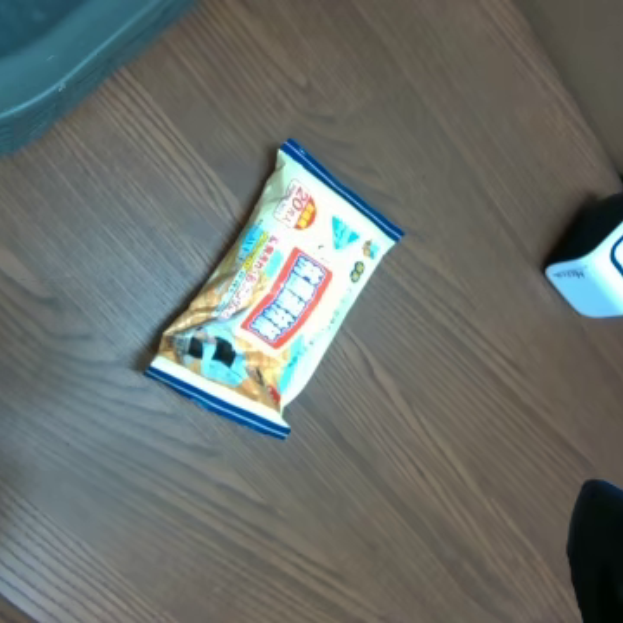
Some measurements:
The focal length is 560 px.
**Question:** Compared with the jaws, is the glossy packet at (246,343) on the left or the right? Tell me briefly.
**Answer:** Easy: left.

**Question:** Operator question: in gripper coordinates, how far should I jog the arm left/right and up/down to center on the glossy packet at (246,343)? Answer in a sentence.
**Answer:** Shift 1.6 cm to the left and 15.0 cm down.

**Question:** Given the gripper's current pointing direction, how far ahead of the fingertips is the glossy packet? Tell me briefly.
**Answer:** Around 32.7 cm to go.

